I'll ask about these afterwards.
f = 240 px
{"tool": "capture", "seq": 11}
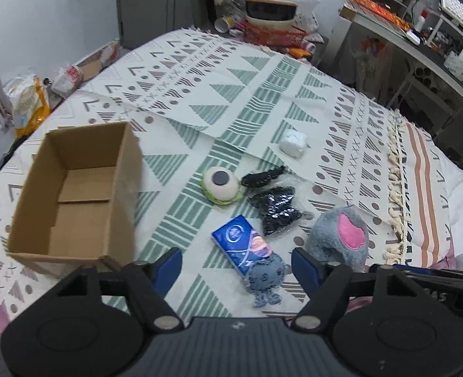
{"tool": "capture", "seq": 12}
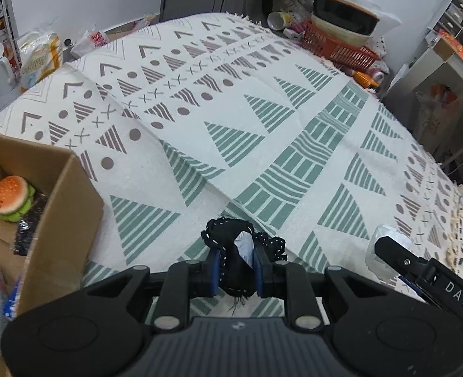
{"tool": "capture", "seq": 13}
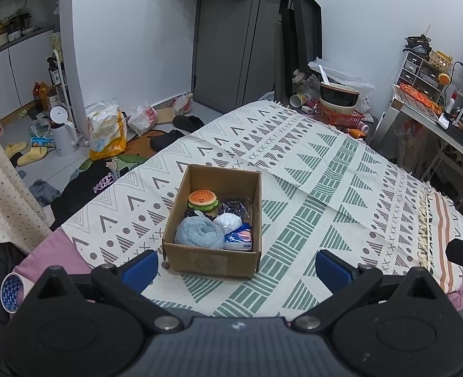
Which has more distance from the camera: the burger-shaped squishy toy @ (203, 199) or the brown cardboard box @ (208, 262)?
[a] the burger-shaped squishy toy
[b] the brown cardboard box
a
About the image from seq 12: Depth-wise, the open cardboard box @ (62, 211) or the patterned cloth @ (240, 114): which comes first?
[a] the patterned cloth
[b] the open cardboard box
b
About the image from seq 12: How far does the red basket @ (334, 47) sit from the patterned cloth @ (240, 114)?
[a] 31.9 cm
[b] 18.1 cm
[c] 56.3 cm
a
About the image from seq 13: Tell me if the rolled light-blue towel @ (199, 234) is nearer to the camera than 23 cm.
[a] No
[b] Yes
a
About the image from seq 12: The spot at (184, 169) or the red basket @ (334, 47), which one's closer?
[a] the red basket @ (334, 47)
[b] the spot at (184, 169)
b
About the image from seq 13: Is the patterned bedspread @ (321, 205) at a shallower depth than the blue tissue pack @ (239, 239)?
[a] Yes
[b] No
b
